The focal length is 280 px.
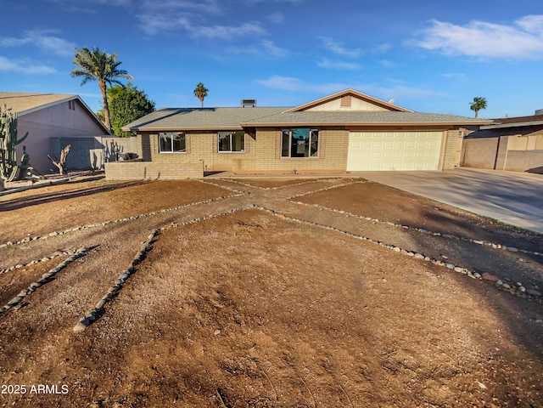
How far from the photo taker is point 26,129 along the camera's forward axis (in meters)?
17.4

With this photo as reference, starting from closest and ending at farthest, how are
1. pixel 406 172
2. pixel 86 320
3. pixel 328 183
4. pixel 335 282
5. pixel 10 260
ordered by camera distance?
1. pixel 86 320
2. pixel 335 282
3. pixel 10 260
4. pixel 328 183
5. pixel 406 172

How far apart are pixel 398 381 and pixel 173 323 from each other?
235cm

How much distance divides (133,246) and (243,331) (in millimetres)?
3406

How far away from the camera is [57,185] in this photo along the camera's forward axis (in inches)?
512

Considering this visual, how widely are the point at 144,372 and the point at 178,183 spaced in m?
11.5

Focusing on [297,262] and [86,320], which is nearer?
[86,320]

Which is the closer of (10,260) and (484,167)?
(10,260)

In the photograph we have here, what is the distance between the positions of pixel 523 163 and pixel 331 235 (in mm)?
17727

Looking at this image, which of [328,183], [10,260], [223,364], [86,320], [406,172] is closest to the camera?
[223,364]

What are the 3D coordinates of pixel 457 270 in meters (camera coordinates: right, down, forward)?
(2.96, 1.06, 4.52)

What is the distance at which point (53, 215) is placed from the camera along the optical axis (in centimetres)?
783

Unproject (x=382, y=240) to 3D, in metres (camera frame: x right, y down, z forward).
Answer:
(2.25, 0.75, 5.80)

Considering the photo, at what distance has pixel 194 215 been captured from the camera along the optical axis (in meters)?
7.66

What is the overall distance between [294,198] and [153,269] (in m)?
6.13

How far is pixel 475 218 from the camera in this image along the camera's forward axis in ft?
24.4

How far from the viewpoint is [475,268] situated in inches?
181

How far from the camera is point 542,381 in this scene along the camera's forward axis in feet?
8.16

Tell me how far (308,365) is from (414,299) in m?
1.88

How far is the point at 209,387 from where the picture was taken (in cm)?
242

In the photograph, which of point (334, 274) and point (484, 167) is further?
point (484, 167)

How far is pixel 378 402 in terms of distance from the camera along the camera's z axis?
90.4 inches

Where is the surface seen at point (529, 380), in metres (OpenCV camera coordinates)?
(2.26, 1.54, 2.49)
